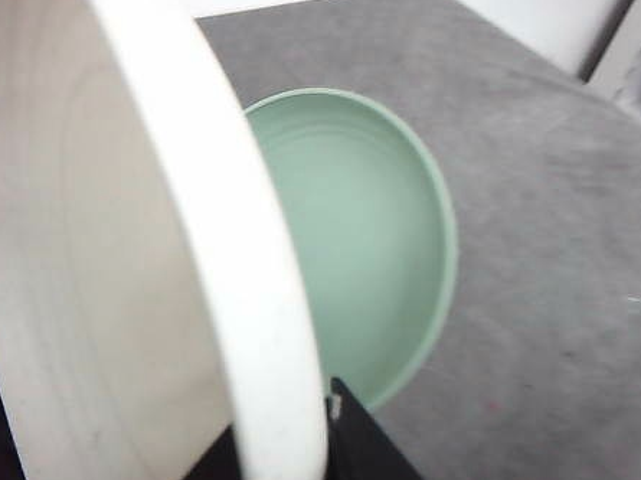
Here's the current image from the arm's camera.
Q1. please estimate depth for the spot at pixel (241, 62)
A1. about 0.714 m

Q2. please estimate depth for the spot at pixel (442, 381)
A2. about 0.474 m

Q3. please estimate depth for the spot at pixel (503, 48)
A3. about 0.884 m

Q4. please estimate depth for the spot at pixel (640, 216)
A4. about 0.673 m

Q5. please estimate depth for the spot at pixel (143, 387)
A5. about 0.179 m

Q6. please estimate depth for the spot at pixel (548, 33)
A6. about 1.308 m

